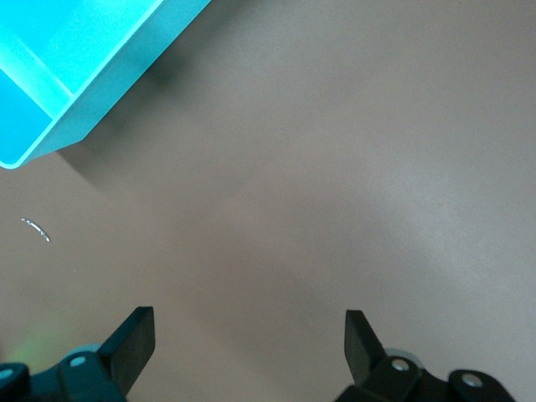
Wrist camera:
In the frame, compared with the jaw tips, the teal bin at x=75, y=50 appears higher.
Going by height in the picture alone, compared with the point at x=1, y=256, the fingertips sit lower.
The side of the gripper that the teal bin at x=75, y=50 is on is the left.
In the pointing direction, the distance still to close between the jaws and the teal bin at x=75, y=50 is 20 cm.
